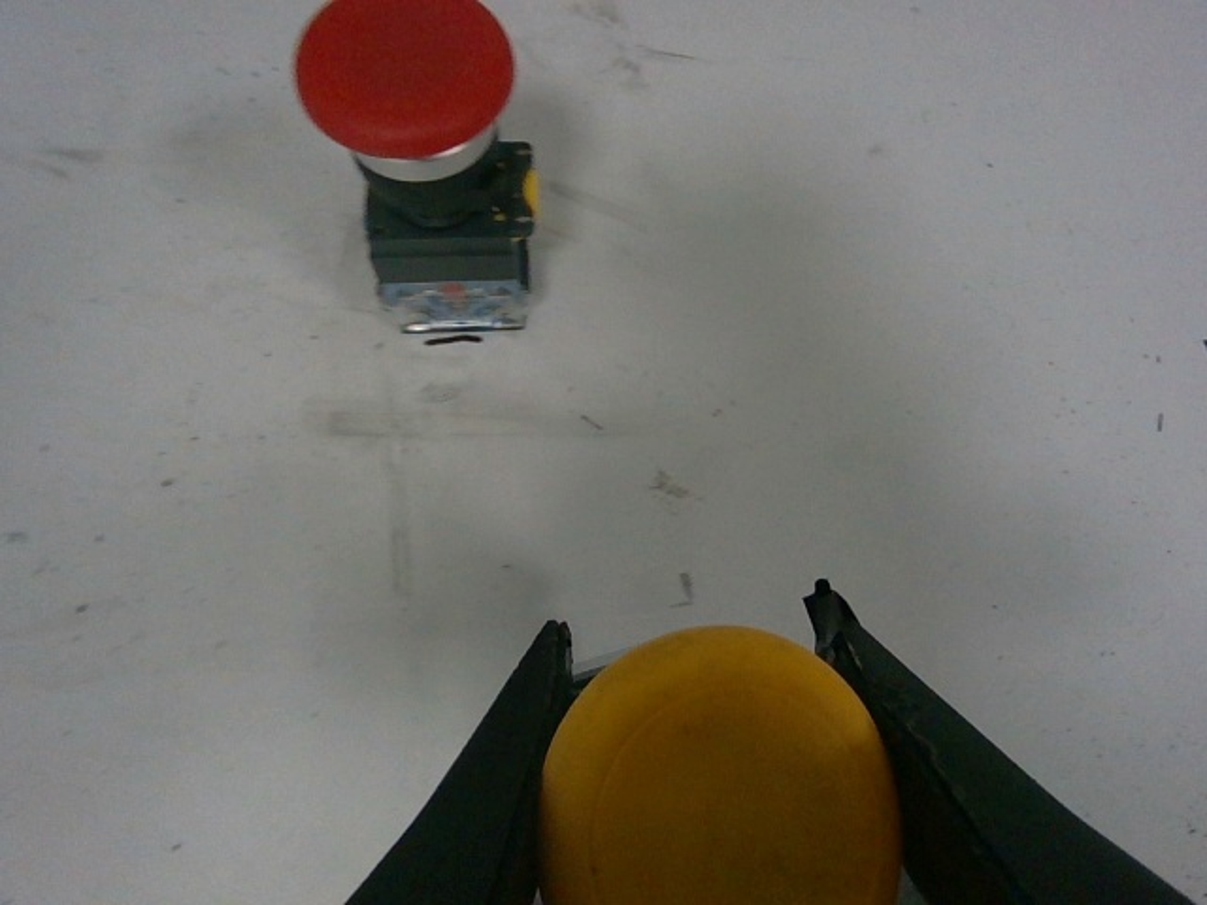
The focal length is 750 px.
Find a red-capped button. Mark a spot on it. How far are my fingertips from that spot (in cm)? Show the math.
Where the fingertips would meet: pixel (663, 630), depth ≈ 10.0 cm
Red-capped button: pixel (408, 80), depth ≈ 13.0 cm
Forward = object depth − fingertip depth = 13.0 − 10.0 = 3.0 cm
Right of the fingertips ≈ -4.2 cm
Down from the fingertips ≈ -8.9 cm
Total distance = √(forward² + right² + down²) = √(3.0² + (-4.2)² + (-8.9)²) = 10.3 cm
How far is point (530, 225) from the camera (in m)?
0.162
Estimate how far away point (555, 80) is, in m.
0.224
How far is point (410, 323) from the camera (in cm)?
19.0
